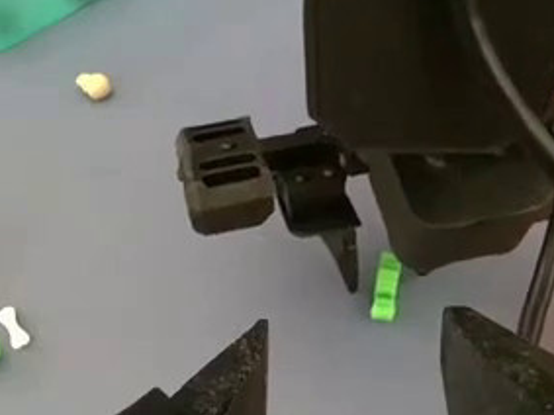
the spot at pixel (425, 53) depth from viewpoint	147 millimetres
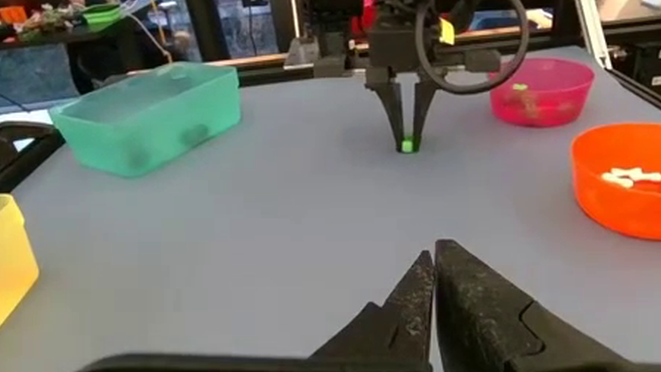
the spot at pixel (205, 276) depth from viewpoint	367 millimetres
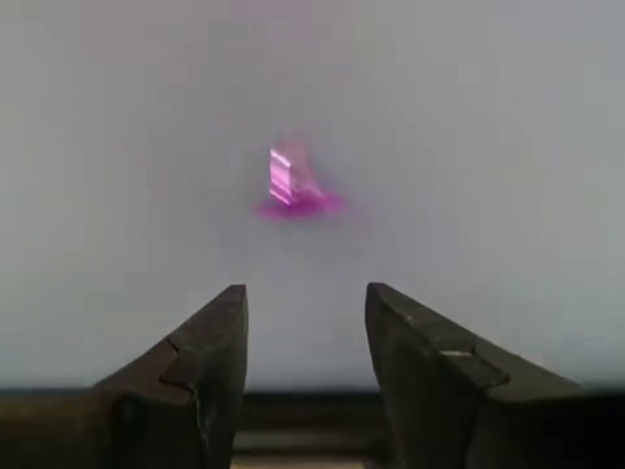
the spot at pixel (413, 159) depth from viewpoint	122 millimetres
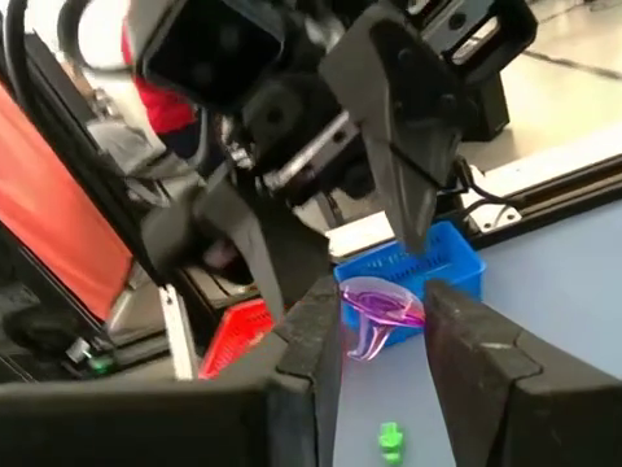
the spot at pixel (115, 230) depth from viewpoint	551 millimetres
